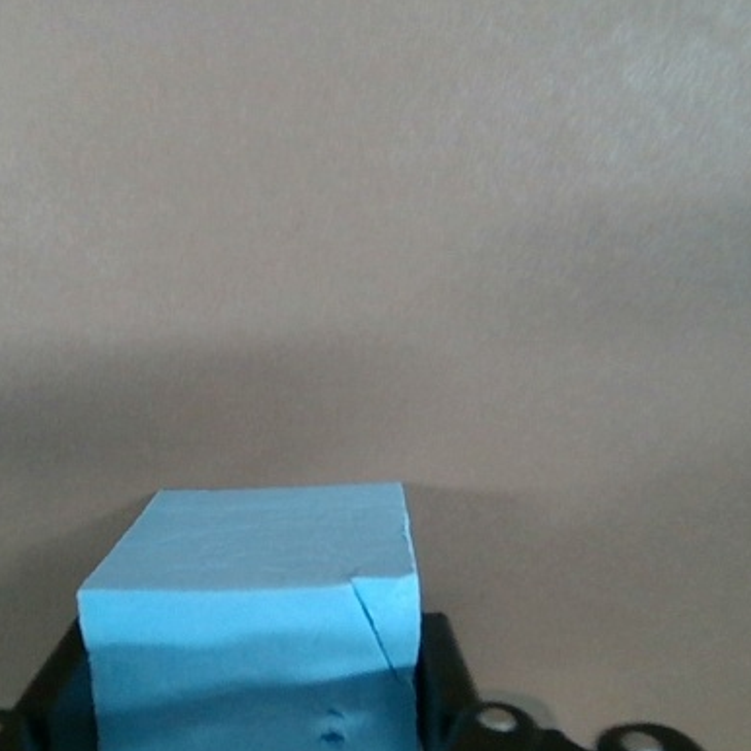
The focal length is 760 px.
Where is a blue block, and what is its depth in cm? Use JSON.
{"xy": [250, 617], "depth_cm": 13.2}
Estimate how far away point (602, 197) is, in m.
0.171
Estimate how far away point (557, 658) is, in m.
0.189
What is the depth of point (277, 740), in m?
0.137
